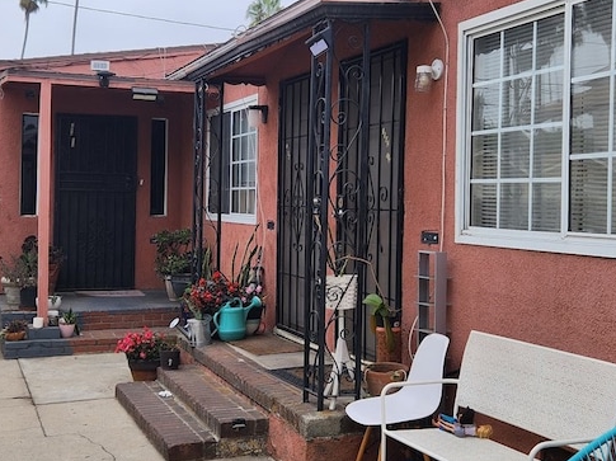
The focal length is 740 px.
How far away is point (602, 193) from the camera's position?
3616 millimetres

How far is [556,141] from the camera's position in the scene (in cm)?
390

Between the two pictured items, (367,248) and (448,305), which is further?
(367,248)

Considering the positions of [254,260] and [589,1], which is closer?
[589,1]

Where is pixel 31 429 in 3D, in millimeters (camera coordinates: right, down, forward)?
(-2011, 1448, 5353)

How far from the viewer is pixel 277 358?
610cm

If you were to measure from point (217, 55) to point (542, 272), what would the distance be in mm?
4139

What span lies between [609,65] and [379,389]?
231cm

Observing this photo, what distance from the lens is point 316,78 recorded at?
4747 millimetres

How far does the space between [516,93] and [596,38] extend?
0.61 meters

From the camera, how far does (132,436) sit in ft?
17.3

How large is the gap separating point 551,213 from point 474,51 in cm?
116

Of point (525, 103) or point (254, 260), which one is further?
point (254, 260)

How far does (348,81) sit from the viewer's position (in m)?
5.73

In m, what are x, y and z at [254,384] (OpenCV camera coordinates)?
(-0.38, 1.09, 5.28)

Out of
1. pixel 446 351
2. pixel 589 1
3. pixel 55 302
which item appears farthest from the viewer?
pixel 55 302

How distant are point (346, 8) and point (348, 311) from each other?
240 cm

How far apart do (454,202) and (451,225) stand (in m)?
0.14

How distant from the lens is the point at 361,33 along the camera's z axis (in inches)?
217

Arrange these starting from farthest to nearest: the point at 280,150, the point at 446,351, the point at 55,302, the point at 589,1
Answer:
1. the point at 55,302
2. the point at 280,150
3. the point at 446,351
4. the point at 589,1

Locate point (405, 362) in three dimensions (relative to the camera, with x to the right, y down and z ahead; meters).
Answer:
(0.65, 0.88, 5.00)

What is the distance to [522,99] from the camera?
13.6ft

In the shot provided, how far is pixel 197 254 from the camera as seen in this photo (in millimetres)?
7819
